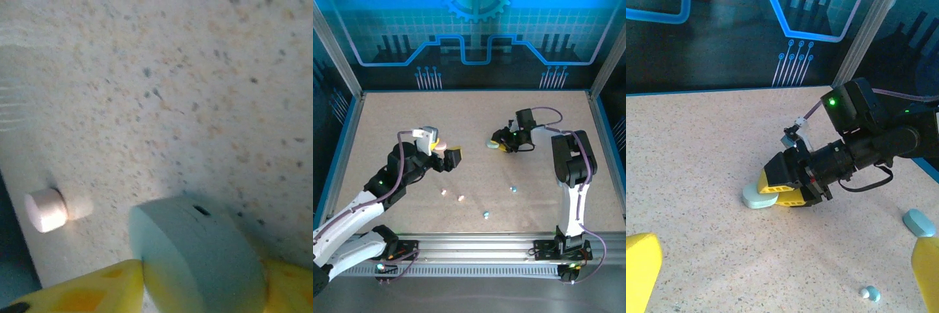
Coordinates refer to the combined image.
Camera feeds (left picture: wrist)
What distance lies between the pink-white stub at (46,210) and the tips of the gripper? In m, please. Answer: ~0.208 metres.
